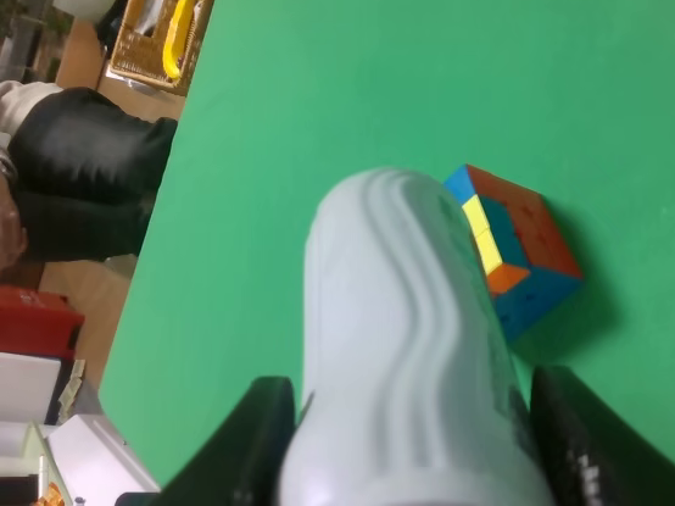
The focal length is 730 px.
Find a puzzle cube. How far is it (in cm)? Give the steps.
Pixel: (531, 271)
Endpoints: (490, 173), (546, 312)
Apparent size = √((546 - 490)² + (312 - 173)²) = 150 px
Actual size ≈ 6.8 cm
Depth = focal length × actual size / apparent size = 730 × 6.8 / 150 = 33.1 cm
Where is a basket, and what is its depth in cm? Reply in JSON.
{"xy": [137, 60], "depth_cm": 192.7}
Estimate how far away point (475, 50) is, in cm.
42.5
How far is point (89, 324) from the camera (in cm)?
310.6
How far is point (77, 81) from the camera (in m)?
3.27
